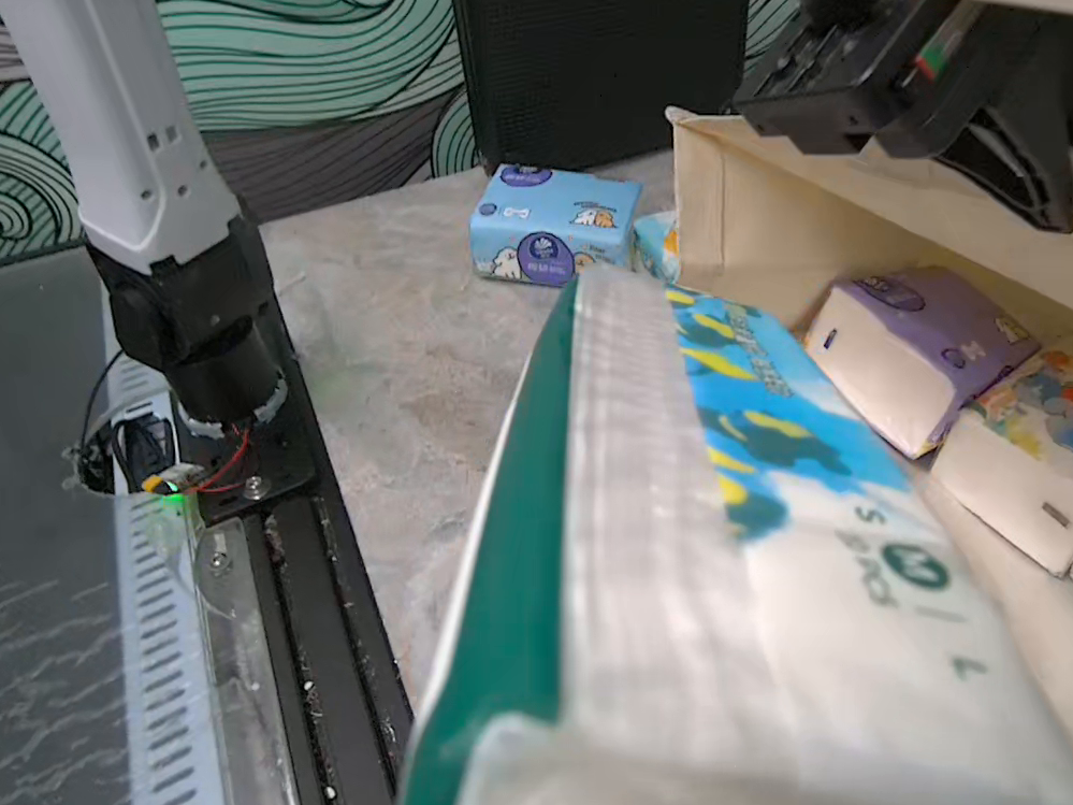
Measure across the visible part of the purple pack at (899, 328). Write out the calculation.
Real span ≈ 7.7 cm
Edges: (852, 279), (970, 401)
Apparent span = √((970 − 852)² + (401 − 279)²) = 170 px
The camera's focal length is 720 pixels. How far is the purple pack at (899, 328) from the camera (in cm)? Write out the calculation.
Depth = focal length × real span ÷ apparent span = 720 × 7.7 ÷ 170 = 32.6 cm
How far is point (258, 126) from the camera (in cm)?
71.5
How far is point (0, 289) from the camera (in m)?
0.622
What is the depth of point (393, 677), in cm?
39.5
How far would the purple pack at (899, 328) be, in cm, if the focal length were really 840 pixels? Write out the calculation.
Depth = focal length × real span ÷ apparent span = 840 × 7.7 ÷ 170 = 38.0 cm
